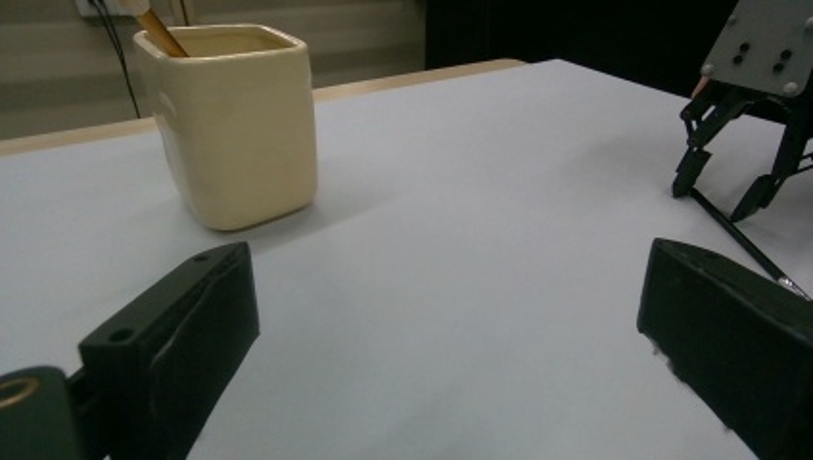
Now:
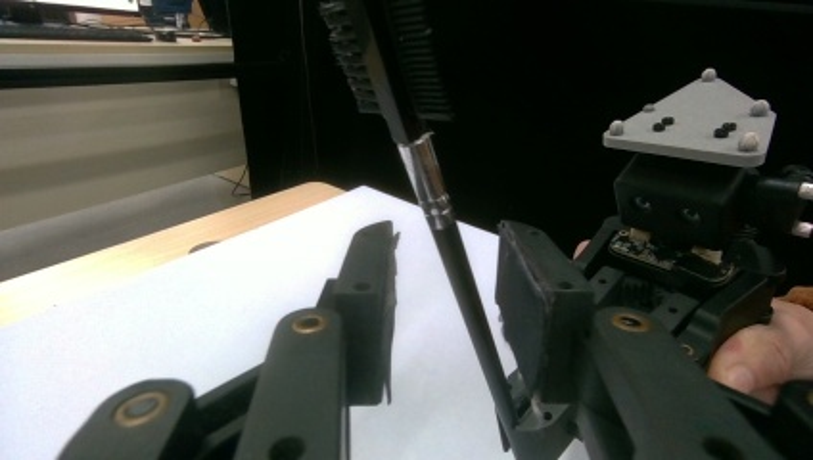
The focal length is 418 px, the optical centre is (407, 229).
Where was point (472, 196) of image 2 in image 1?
hidden
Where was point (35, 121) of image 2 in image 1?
[268, 21]
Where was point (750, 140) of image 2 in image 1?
moved
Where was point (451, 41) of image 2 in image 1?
out of view
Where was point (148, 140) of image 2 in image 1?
[342, 45]
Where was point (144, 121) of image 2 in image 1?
[341, 27]
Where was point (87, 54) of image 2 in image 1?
out of view
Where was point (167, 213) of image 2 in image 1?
hidden
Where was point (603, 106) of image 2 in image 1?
out of view
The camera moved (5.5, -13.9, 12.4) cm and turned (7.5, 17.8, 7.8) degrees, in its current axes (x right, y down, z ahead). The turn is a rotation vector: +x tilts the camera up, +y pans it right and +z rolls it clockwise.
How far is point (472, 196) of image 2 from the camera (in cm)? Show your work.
Match in image 1: hidden, so can't triangulate
Estimated depth ~ 120.3 cm
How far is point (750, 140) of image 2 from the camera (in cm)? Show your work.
Match in image 1: it moved, so can't triangulate
Estimated depth ~ 13.2 cm
